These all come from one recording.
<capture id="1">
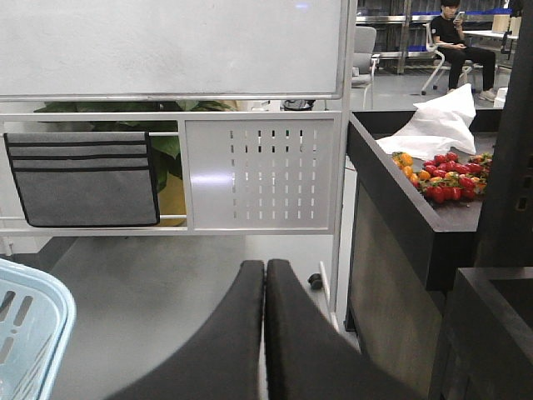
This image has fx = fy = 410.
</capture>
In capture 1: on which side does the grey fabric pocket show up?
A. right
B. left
B
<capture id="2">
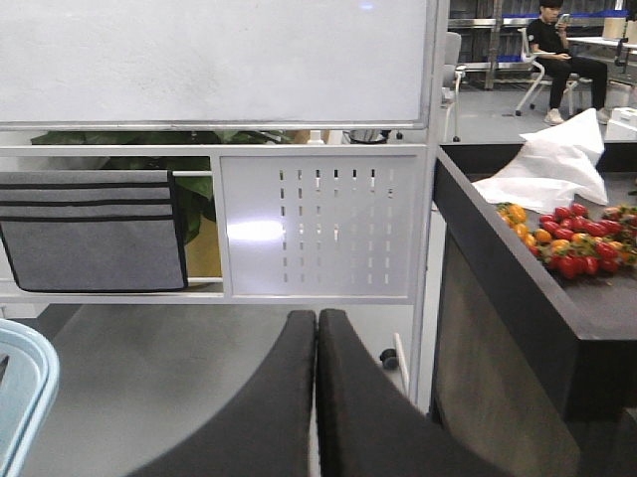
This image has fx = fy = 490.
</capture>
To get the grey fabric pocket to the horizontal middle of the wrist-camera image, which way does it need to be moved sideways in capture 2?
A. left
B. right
B
